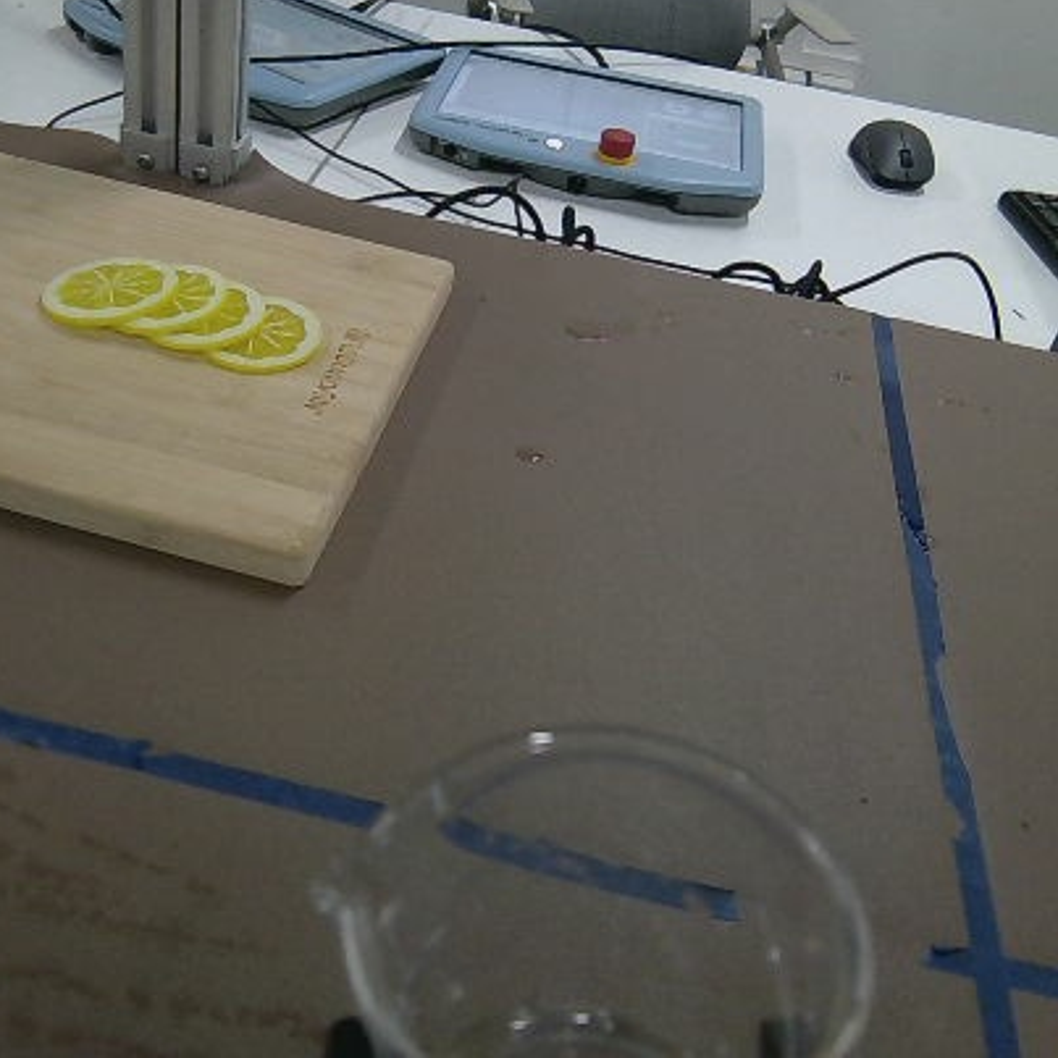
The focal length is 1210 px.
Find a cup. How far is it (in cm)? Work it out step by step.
Pixel: (586, 888)
Edges: (318, 892), (854, 892)
Size in pixels = 854 - 318 = 536 px
Actual size ~ 16.5 cm
Depth = focal length * actual size / size in pixels = 1210 * 16.5 / 536 = 37.2 cm
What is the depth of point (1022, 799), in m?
0.42
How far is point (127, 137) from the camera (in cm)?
67.0
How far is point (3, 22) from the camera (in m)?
1.12
